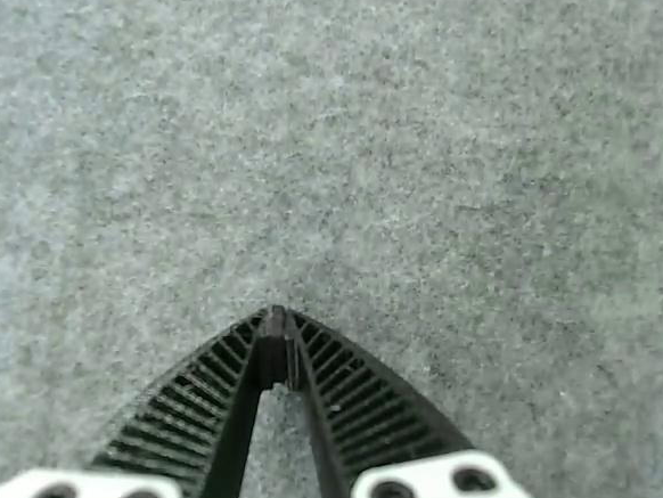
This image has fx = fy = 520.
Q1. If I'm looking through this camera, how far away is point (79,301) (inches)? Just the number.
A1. 5.3

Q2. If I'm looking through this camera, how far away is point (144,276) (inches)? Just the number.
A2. 5.3

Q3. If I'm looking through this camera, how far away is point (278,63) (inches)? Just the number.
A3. 5.5

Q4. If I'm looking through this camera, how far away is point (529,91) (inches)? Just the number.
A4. 5.6

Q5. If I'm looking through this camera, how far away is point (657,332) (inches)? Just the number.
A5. 5.5

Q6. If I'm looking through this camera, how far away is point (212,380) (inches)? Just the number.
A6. 3.9

